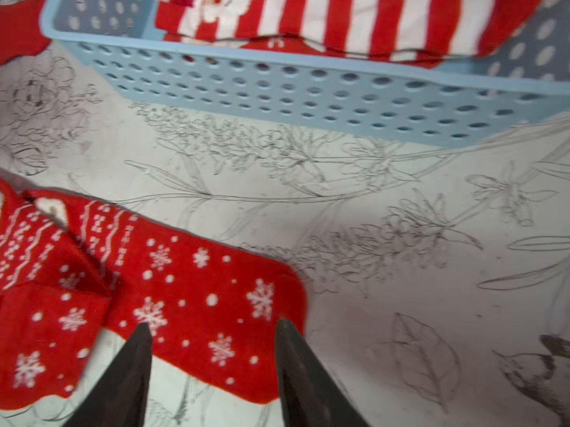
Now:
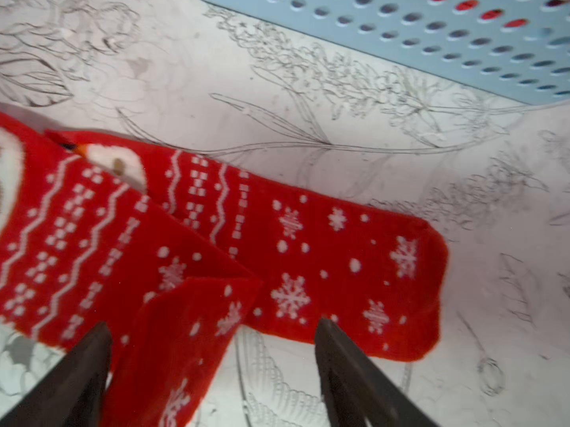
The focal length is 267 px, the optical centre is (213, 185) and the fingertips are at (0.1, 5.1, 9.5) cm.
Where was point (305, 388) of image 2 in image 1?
[162, 399]
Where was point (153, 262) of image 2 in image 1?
[57, 274]
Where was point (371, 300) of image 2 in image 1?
[221, 334]
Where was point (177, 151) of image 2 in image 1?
[92, 201]
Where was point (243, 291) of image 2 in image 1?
[84, 301]
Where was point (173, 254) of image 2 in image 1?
[70, 271]
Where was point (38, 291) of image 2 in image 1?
out of view
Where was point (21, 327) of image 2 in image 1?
out of view
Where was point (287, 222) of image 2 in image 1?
[157, 256]
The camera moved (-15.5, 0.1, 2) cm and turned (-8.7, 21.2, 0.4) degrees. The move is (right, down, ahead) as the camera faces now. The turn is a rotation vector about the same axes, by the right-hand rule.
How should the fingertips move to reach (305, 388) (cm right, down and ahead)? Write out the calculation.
Match in image 1: (162, 399)
Lens distortion: small
Corrected for the turn = (162, 399) rotated by (8.7, -21.2, -0.4) degrees = (60, 364)
Shift in x = 60 − 305 = -245 px
Pixels from centre = 60 − 213 = -153 px
Depth = (focal length × move right − pixels from centre × move ahead) ÷ shift = (267 × (-15.5) − (-153) × 2) ÷ (-245) = (-4138.5 − (-306)) ÷ (-245) = -3832.5 ÷ (-245) = 15.6 cm
Right of the camera ≈ 5.4 cm
Down from the camera ≈ 11.1 cm
Offset = (right, down, depth) − fingertips = (5.4, 11.1, 15.6) − (0.1, 5.1, 9.5) = (5.3, 6.0, 6.1) cm
Between the fingers? no
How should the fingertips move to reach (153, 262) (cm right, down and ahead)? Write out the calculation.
Match in image 1: (57, 274)
Lens distortion: small
Corrected for the turn = (57, 274) rotated by (8.7, -21.2, -0.4) degrees = (-107, 256)
Shift in x = -107 − 153 = -260 px
Pixels from centre = -107 − 213 = -320 px
Depth = (focal length × move right − pixels from centre × move ahead) ÷ shift = (267 × (-15.5) − (-320) × 2) ÷ (-260) = (-4138.5 − (-640)) ÷ (-260) = -3498.5 ÷ (-260) = 13.5 cm
Right of the camera ≈ -3.0 cm
Down from the camera ≈ 3.6 cm
Offset = (right, down, depth) − fingertips = (-3.0, 3.6, 13.5) − (0.1, 5.1, 9.5) = (-3.1, -1.5, 4.0) cm
Between the fingers? no
